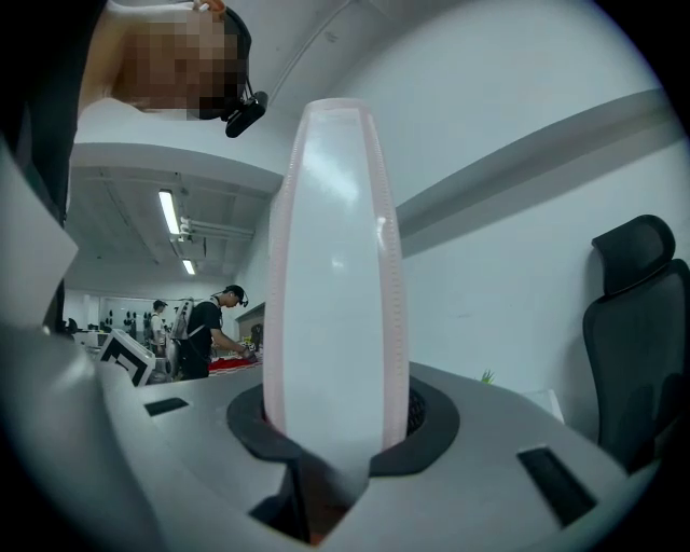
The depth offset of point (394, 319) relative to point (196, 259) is -3318 millimeters.
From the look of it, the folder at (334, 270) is 67 millimeters from the camera.
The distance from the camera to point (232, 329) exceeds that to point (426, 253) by 3638 millimeters.
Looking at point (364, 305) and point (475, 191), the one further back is point (475, 191).
